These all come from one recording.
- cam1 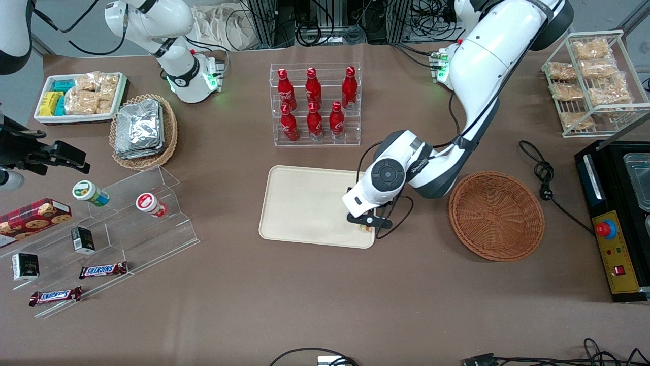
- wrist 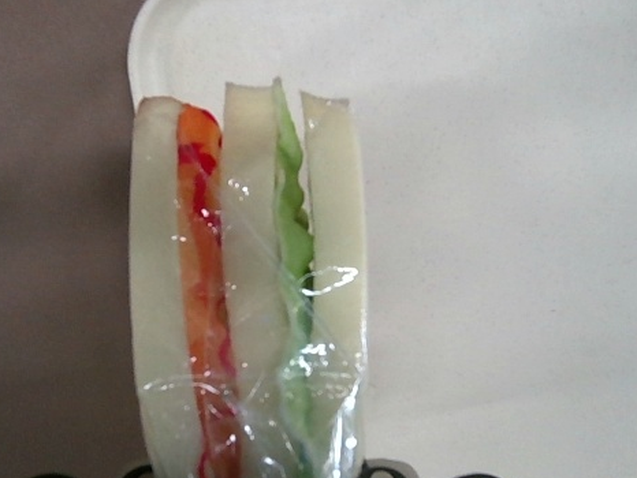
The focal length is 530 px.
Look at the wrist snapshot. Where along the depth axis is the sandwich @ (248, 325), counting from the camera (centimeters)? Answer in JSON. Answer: {"estimate_cm": 9.6}
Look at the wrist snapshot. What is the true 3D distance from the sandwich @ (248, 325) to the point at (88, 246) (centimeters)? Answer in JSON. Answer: {"estimate_cm": 14.1}
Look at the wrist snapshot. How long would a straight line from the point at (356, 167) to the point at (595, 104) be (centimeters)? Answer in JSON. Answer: {"estimate_cm": 15.0}
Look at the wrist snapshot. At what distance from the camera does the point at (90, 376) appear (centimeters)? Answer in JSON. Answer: {"estimate_cm": 22.7}
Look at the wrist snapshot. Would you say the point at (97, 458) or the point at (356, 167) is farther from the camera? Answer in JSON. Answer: {"estimate": "point at (97, 458)"}
